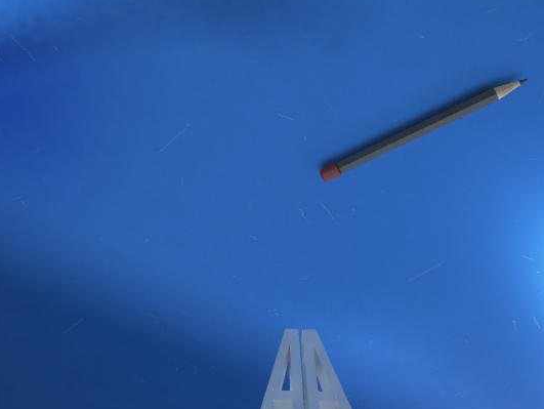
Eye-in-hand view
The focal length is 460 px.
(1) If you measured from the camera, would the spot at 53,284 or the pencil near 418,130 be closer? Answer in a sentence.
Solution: Weighing the spot at 53,284 against the pencil near 418,130 for camera distance, the nearer is the pencil near 418,130.
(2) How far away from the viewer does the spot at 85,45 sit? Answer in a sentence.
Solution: Along the camera's viewing axis, the spot at 85,45 is 0.236 meters out.
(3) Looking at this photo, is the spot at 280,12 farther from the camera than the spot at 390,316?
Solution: no
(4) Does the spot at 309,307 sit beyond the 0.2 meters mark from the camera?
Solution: yes
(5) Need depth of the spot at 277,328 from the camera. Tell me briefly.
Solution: The camera depth at the spot at 277,328 is 0.356 meters.
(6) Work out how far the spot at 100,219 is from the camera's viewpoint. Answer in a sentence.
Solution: The image puts the spot at 100,219 at a depth of 0.298 meters.
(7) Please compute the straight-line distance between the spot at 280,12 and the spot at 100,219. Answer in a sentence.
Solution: The spot at 280,12 and the spot at 100,219 are 0.170 meters apart.
